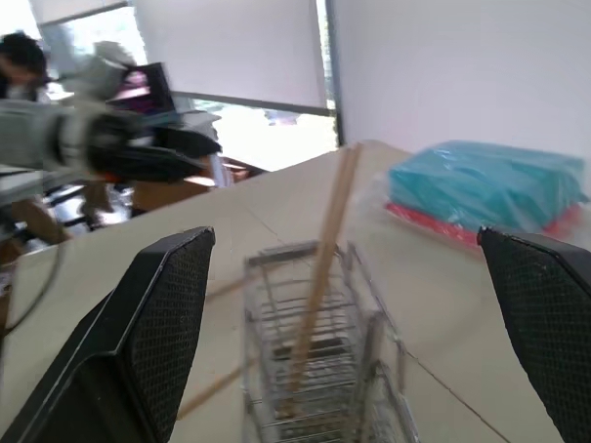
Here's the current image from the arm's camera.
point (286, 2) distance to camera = 107 cm
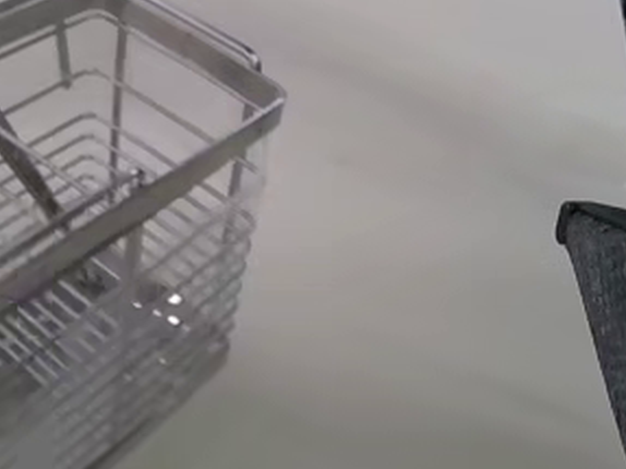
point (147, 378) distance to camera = 30 cm
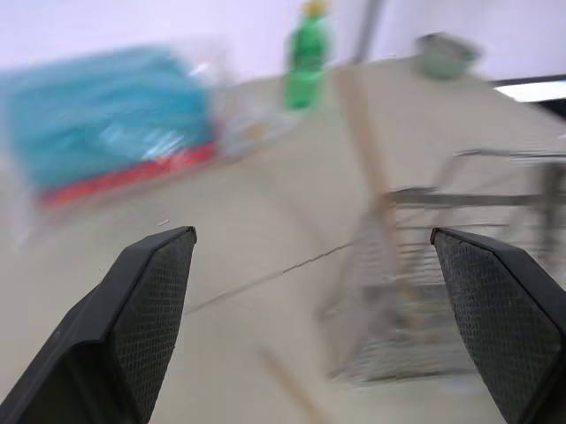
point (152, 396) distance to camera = 7 cm
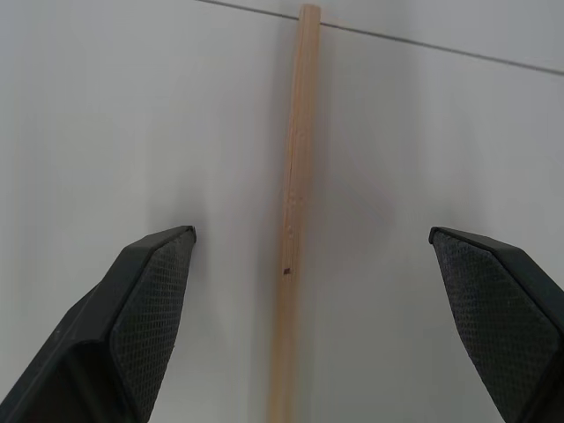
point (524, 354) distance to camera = 6 cm
